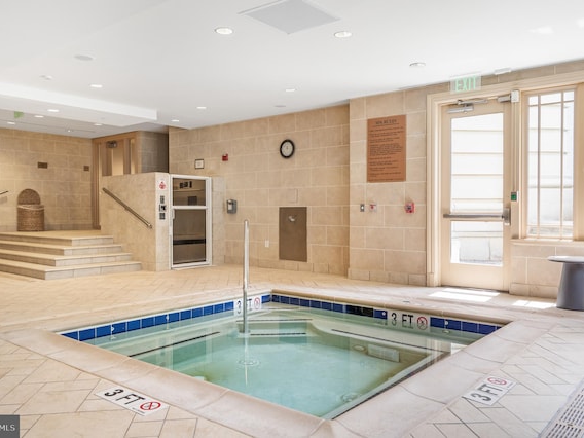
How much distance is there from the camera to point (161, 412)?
2.27 metres

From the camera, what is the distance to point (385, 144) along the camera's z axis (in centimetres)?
647

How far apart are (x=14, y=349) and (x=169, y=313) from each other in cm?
151

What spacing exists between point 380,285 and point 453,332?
5.89 feet

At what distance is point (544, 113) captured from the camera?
545 centimetres

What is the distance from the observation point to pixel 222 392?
253cm

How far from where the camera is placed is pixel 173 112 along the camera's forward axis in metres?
7.67

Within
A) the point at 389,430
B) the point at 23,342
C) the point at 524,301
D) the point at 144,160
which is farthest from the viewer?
the point at 144,160

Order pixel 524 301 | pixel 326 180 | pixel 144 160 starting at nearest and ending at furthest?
pixel 524 301
pixel 326 180
pixel 144 160

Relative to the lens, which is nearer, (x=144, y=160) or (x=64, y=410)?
(x=64, y=410)

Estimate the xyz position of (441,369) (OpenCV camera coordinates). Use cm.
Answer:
(91, 92, 294)

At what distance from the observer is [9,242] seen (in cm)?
854

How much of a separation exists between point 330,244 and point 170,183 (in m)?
2.82

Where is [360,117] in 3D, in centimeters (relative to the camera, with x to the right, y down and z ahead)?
(95, -142, 670)

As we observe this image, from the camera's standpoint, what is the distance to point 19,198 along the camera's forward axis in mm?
9822

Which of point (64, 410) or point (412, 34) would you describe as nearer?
point (64, 410)

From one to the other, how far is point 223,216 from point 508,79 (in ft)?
16.8

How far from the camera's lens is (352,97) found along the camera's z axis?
668 cm

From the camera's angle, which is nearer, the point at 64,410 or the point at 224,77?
the point at 64,410

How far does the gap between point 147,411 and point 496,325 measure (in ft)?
10.5

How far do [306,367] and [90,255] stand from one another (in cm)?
501

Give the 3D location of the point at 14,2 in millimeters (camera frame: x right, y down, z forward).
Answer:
(-1856, -1449, 3138)

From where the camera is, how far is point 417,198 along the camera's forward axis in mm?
6232
